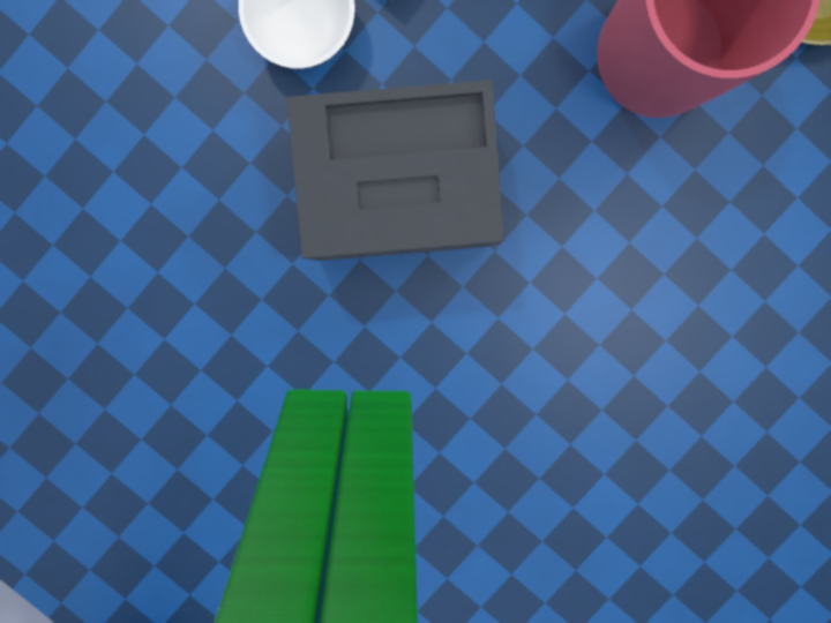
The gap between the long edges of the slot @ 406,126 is 3.4 cm.
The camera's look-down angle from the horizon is 86 degrees.
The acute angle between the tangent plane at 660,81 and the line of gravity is 1 degree.
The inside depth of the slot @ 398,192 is 0.4 cm.
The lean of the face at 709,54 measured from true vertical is 90 degrees.
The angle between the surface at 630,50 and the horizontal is 88 degrees.
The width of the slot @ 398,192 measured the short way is 1.7 cm.
